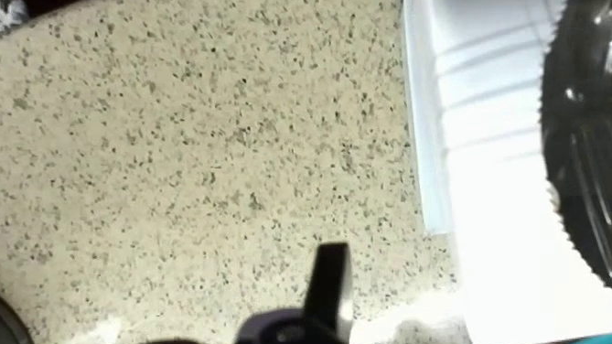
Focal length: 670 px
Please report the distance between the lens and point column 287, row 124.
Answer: ~17.2 in
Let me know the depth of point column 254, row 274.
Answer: ~17.9 in
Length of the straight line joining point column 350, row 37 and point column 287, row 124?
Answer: ~2.7 in
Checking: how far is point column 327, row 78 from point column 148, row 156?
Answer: ~4.9 in
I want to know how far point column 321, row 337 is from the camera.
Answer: ~4.5 in
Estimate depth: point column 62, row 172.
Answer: ~18.1 in
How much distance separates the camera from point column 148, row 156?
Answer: ~17.8 in
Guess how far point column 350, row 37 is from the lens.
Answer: ~16.8 in
